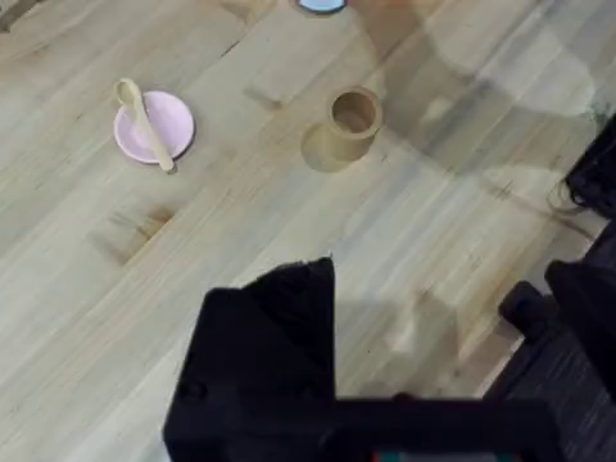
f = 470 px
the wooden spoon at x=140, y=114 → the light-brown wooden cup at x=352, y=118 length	8.6in.
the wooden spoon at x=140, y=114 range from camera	19.5in.
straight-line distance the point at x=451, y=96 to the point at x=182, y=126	11.9in.
